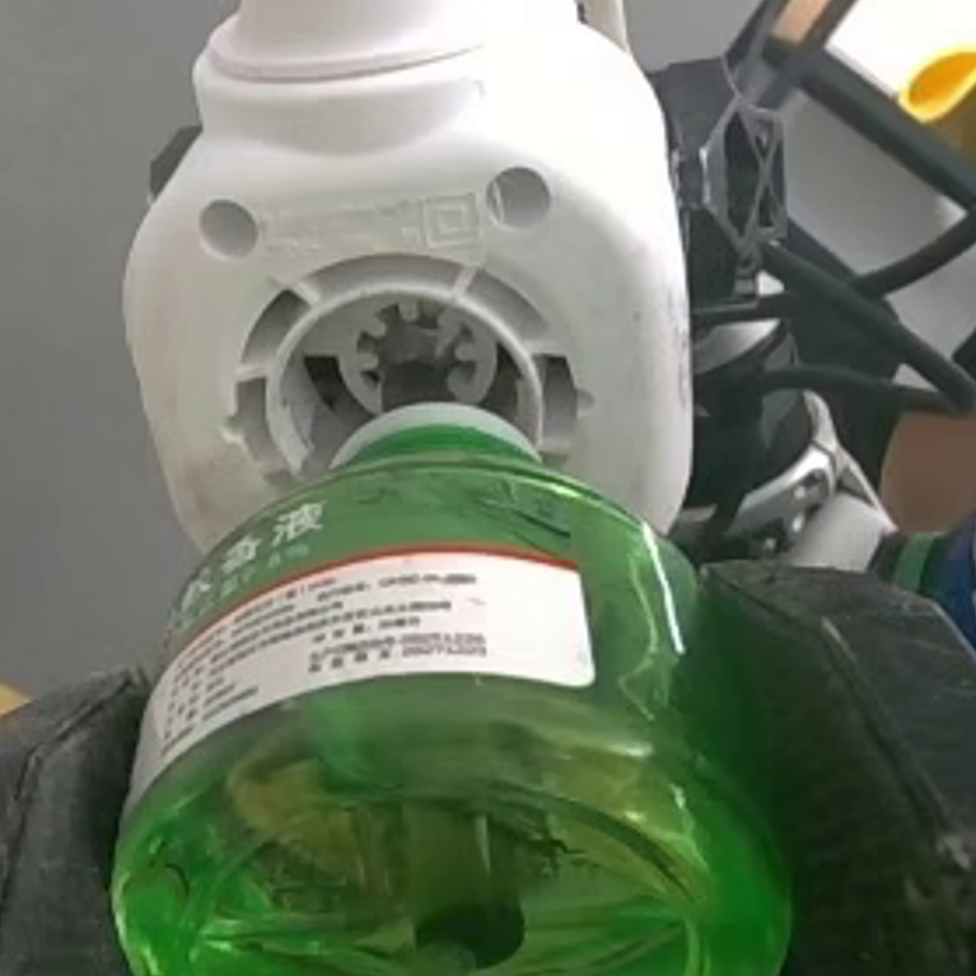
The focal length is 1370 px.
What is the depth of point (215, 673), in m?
0.086
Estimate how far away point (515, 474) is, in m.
0.097
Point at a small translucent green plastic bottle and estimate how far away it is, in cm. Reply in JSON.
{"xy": [453, 795], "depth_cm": 8.1}
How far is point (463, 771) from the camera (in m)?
0.080
